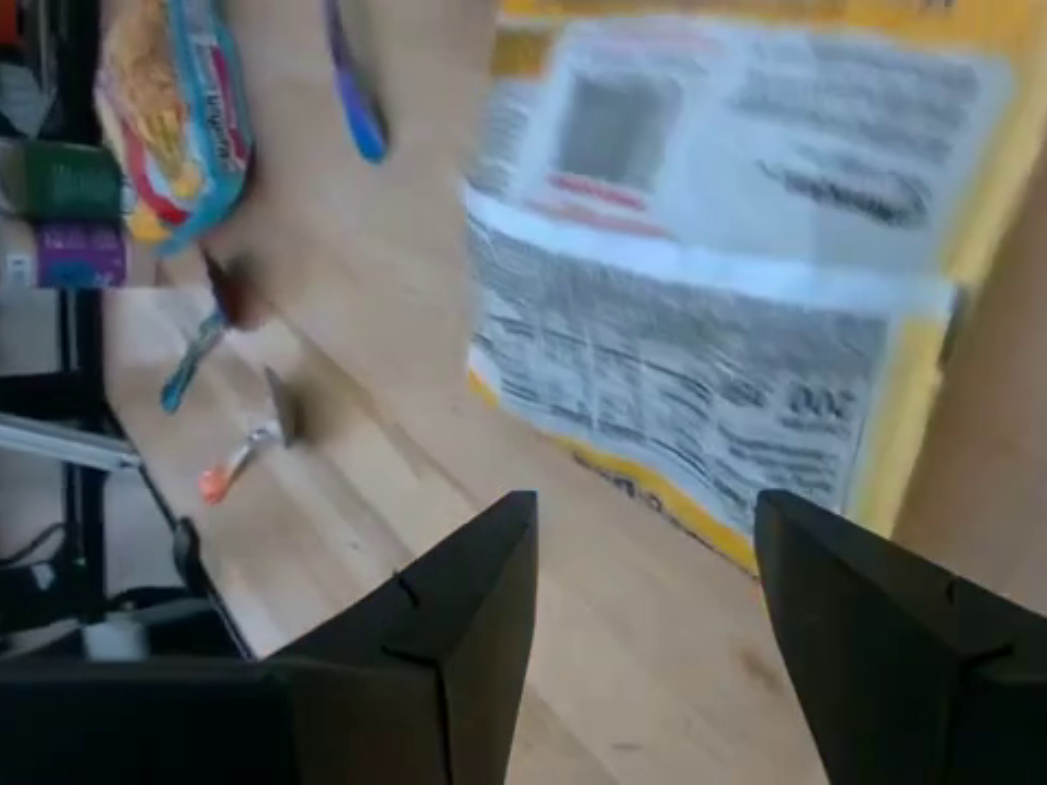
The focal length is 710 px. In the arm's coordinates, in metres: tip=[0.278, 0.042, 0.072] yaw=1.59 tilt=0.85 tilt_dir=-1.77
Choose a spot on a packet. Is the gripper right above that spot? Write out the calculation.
Packet: at (169, 86)
Where the gripper would land: (795, 463)
Error right in the picture ≈ -0.326 m
Error up in the picture ≈ 0.121 m
Picture right, in the arm's axes = (cos(yaw), sin(yaw)) = (cos(1.59), sin(1.59)) = (-0.019, 1.000)
Picture up, in the arm's axes = (-sin(yaw), cos(yaw)) = (-1.000, -0.019)
Move = error right × picture right + error up × picture up = -0.326 × (-0.019, 1.000) + 0.121 × (-1.000, -0.019) = (-0.115, -0.328) m
Goal = tip + move = (0.278, 0.042) + (-0.115, -0.328) = (0.163, -0.286) m
Distance to move = √((-0.115)² + (-0.328)²) = 0.348 m
Lined up (within 0.02 m)? 0.348 ≥ 0.02, so no
